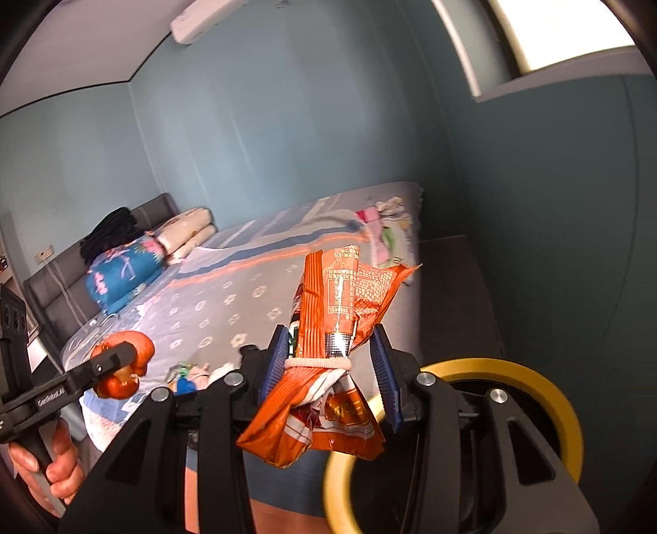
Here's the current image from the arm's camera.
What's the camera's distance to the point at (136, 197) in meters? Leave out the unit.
1.98
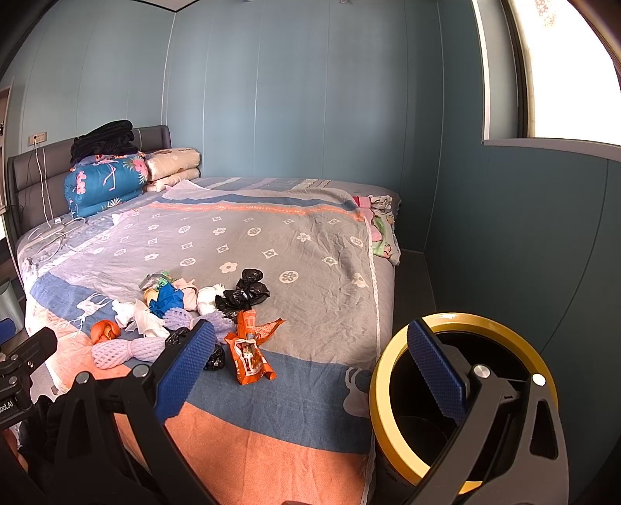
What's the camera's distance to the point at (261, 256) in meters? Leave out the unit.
0.61
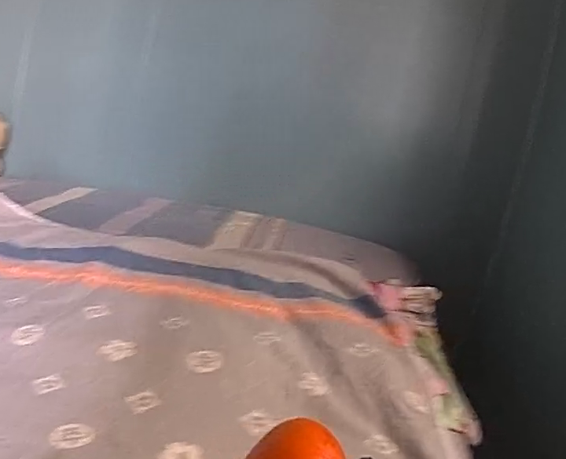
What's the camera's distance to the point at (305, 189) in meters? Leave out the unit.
1.80
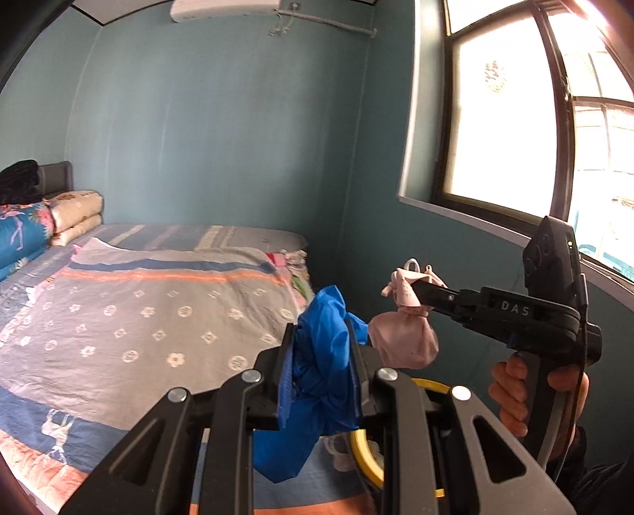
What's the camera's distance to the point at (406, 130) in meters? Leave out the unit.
0.89
